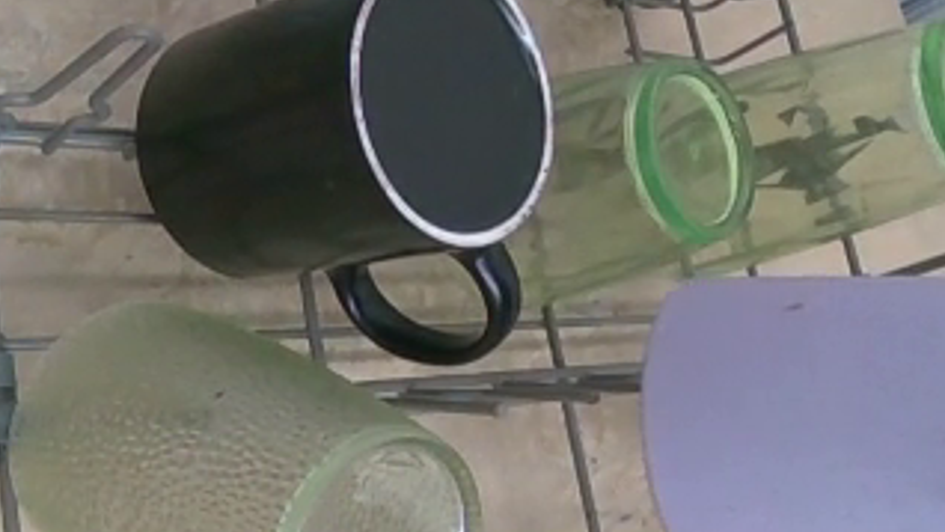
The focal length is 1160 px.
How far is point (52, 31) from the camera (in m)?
0.406
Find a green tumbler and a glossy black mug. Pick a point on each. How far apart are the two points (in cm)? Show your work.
Green tumbler: pixel (646, 188), depth ≈ 36.4 cm
Glossy black mug: pixel (349, 126), depth ≈ 28.4 cm
Offset across the image ≈ 9.1 cm
Depth offset = 36.4 - 28.4 = 8.0 cm
Straight-line distance = √(offset across the image² + depth offset²) = √(9.1² + 8.0²) = 12.1 cm
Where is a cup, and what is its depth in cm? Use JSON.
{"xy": [197, 462], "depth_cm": 25.6}
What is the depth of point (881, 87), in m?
0.393
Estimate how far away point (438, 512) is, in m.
0.260
